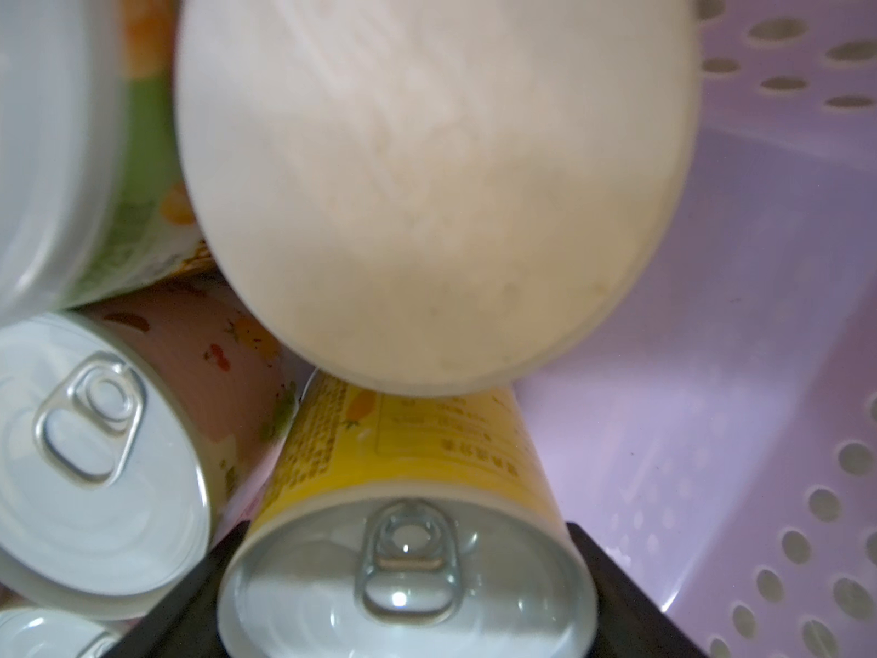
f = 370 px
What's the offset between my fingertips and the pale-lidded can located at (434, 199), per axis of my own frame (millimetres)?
Right by 4 mm / up by 80 mm / back by 13 mm.

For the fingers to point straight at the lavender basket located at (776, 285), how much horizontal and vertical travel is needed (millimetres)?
Right by 114 mm / up by 49 mm.

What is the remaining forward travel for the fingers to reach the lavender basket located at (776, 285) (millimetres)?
44 mm.

